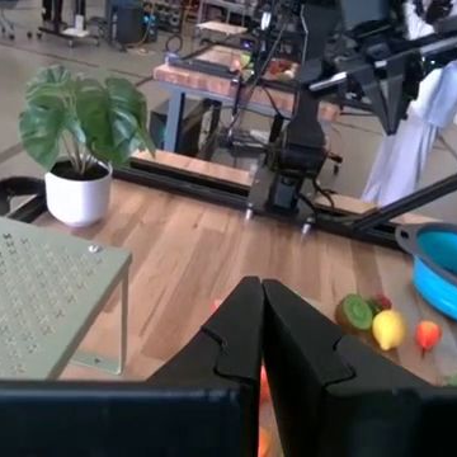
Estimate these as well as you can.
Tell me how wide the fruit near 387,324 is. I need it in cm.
That'd be about 3.8 centimetres.
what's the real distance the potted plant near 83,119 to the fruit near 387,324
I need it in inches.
About 17.9 inches.
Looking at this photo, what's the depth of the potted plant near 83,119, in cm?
Close to 49.8 centimetres.
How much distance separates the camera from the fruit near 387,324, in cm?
51.7 centimetres from the camera.
